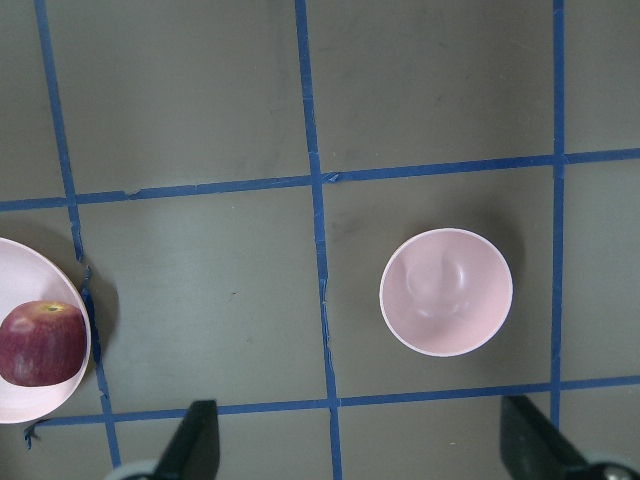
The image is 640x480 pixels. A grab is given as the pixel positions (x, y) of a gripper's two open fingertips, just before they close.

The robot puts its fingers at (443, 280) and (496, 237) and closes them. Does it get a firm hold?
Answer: Yes

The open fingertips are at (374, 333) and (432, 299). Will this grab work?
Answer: Yes

